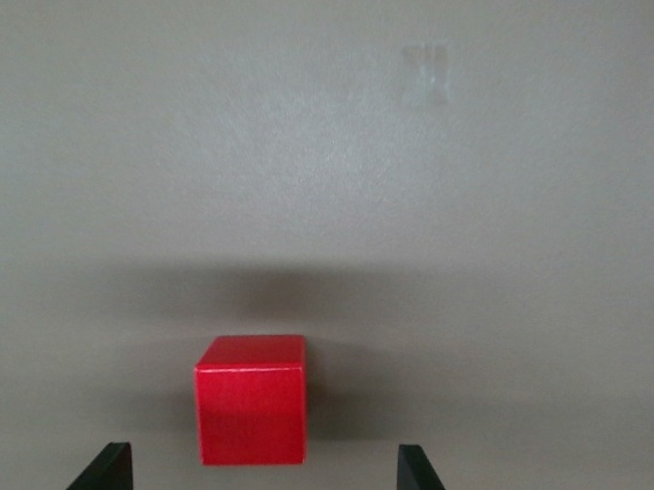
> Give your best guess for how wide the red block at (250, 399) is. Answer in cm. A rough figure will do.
5
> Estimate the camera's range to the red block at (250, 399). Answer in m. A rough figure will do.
0.20
